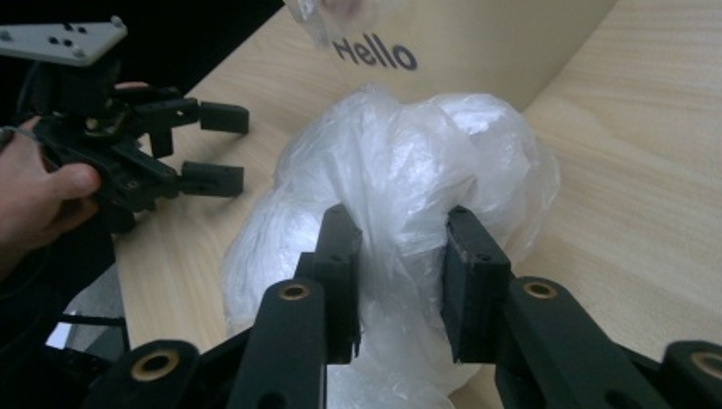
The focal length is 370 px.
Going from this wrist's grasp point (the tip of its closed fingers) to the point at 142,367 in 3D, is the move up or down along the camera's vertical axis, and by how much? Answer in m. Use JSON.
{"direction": "down", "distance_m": 0.018}

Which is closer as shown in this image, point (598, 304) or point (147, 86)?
point (598, 304)

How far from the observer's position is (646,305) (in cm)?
11.7

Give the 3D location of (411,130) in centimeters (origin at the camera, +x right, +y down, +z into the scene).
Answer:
(1.3, -1.9, 9.7)

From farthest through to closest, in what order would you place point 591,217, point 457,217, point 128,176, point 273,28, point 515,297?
point 273,28 > point 128,176 > point 591,217 > point 457,217 > point 515,297

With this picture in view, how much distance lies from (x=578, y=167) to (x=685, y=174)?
0.113ft

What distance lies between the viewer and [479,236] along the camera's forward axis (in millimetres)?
80

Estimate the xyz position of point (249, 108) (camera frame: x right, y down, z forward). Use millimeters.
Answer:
(-106, -92, 353)

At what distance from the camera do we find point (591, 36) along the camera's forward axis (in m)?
0.195

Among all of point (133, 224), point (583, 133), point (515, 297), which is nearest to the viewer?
point (515, 297)

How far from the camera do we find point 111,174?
228 mm

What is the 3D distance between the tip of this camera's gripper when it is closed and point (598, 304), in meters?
0.077

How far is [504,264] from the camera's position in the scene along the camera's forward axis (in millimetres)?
70

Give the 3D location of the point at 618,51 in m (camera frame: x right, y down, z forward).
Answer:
(0.127, -0.075, 0.181)

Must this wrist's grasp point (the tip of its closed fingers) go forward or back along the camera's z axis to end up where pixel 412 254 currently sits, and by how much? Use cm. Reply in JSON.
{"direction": "back", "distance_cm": 2.6}

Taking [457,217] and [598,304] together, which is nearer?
[457,217]

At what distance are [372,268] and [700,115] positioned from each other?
15.0 centimetres

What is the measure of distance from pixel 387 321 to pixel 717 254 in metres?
0.110

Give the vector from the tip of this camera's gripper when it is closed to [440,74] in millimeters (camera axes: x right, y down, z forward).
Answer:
(29, -69, 64)

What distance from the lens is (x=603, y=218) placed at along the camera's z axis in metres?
0.139

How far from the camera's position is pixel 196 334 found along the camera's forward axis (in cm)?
20.6

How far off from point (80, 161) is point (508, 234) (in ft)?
0.834

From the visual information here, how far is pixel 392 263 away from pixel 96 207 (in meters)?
0.295

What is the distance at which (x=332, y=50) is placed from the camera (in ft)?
0.748

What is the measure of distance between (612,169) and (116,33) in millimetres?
290

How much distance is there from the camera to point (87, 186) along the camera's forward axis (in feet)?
0.757
